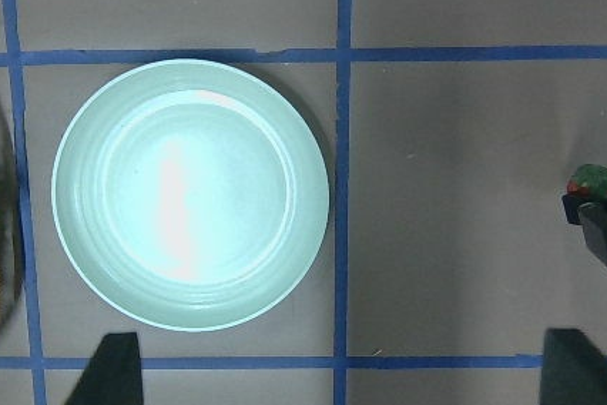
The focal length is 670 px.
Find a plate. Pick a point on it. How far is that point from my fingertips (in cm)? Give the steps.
Where the fingertips would meet: pixel (340, 345), depth ~ 15.9 cm
Plate: pixel (190, 178), depth ~ 49.3 cm
Ahead = object depth - fingertip depth = 49.3 - 15.9 = 33.4 cm
Right of the fingertips ~ -8.7 cm
Down from the fingertips ~ -4.2 cm
Total distance = sqrt(ahead**2 + right**2 + down**2) = sqrt(33.4**2 + (-8.7)**2 + (-4.2)**2) = 34.8 cm
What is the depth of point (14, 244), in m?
0.510
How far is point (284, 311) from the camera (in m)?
0.518
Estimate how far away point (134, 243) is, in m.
0.501
